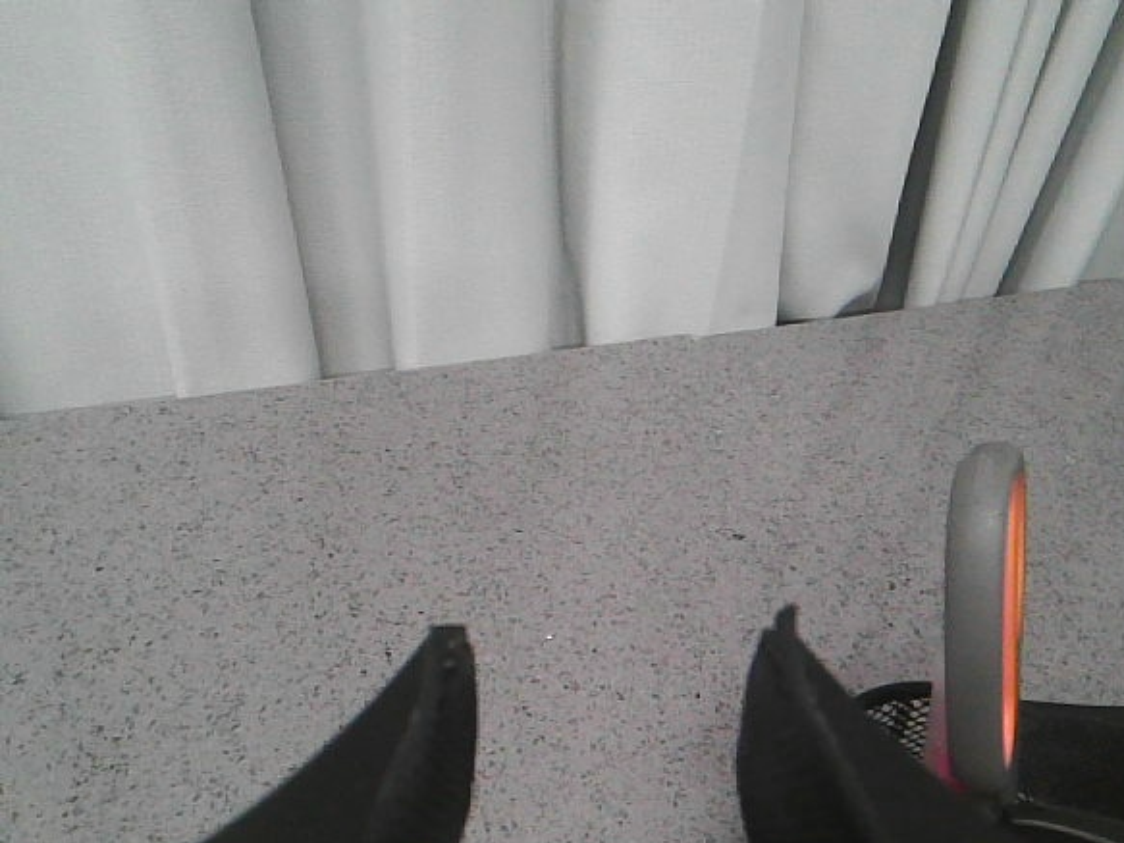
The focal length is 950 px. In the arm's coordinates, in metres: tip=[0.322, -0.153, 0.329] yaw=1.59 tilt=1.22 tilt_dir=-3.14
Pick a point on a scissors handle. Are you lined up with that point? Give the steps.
Scissors handle: at (982, 618)
Spot straight below the gripper: below the picture
Gap right in the picture ≈ 0.052 m
Gap up in the picture ≈ 0.018 m
Picture right, in the arm's axes = (cos(yaw), sin(yaw)) = (cos(1.59), sin(1.59)) = (-0.019, 1.000)
Picture up, in the arm's axes = (-sin(yaw), cos(yaw)) = (-1.000, -0.019)
Move = gap right · picture right + gap up · picture up = 0.052 · (-0.019, 1.000) + 0.018 · (-1.000, -0.019) = (-0.019, 0.052) m
New position = tip + move = (0.322, -0.153) + (-0.019, 0.052) = (0.303, -0.101) m
Length of the move = √((-0.019)² + 0.052²) = 0.055 m
Lined up (within 0.02 m)? 0.055 ≥ 0.02, so no
